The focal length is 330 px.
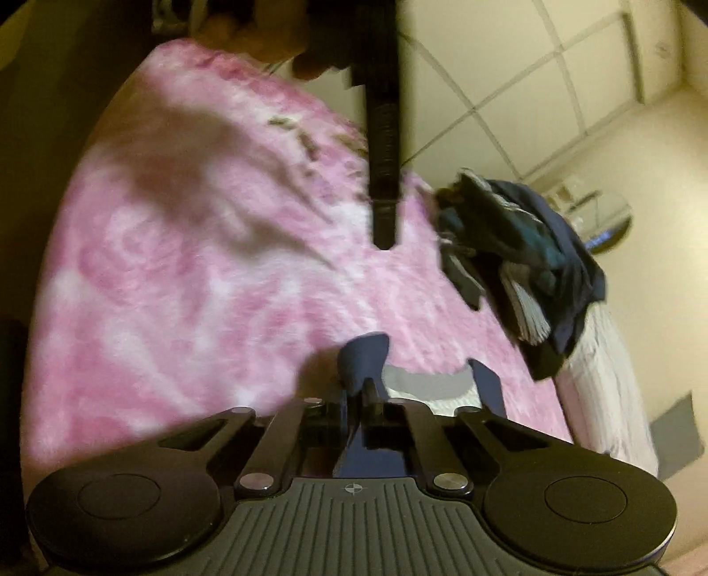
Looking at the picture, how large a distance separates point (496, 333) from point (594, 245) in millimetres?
1795

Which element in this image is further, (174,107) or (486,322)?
(486,322)

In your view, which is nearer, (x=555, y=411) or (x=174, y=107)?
(x=174, y=107)

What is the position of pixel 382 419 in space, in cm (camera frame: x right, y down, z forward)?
(0.8, 3.4, 9.5)

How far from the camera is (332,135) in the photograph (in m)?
0.376

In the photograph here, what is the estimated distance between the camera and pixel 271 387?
0.149 meters

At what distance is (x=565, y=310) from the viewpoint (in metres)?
0.510

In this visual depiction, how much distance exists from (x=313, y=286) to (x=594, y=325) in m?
1.389

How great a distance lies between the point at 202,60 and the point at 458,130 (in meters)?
1.537

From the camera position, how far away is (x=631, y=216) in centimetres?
148.9

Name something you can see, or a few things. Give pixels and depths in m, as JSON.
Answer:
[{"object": "navy shirt", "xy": [363, 355], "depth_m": 0.173}]

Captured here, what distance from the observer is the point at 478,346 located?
40.0cm

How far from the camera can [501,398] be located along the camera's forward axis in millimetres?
371

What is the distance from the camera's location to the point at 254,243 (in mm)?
190

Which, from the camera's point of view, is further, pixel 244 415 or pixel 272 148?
pixel 272 148

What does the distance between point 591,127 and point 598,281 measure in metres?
1.948

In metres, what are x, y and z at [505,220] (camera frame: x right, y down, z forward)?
(0.227, -0.129, 0.455)

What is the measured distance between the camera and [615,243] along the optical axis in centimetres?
156.0
